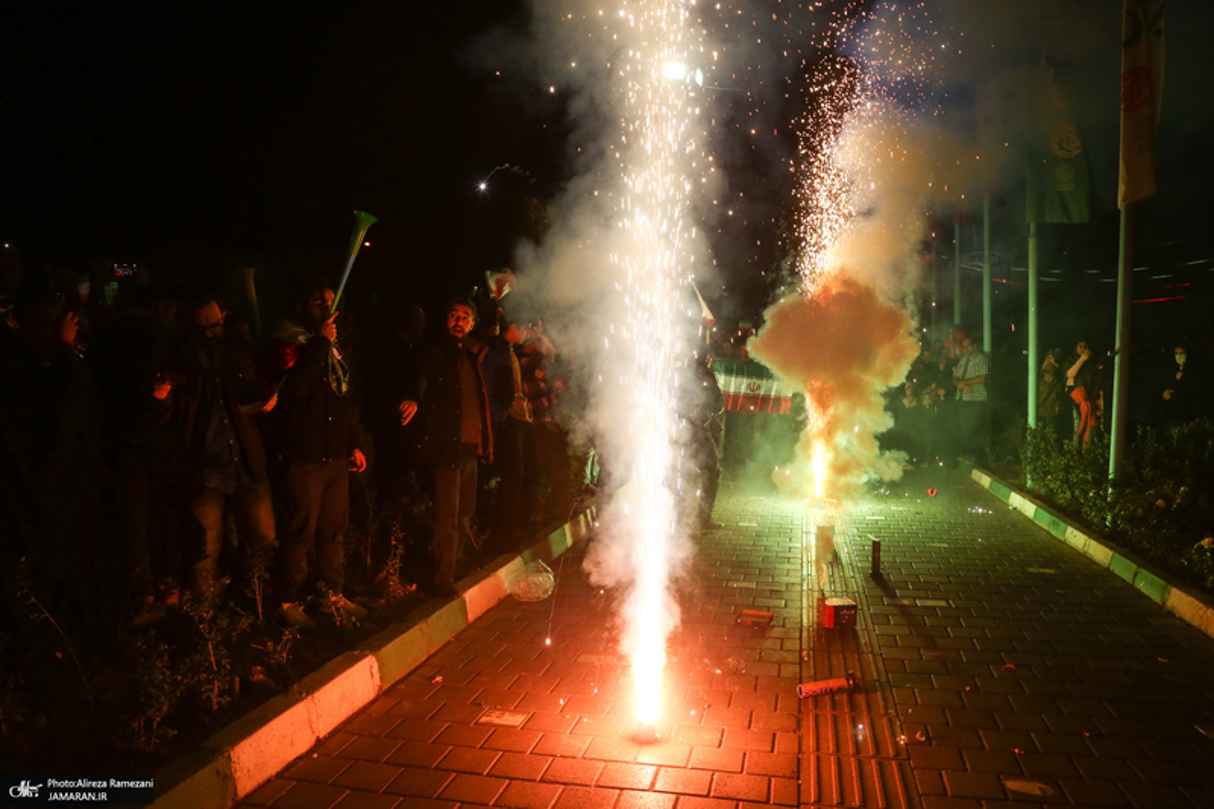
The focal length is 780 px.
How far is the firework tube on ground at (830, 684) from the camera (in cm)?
470.5
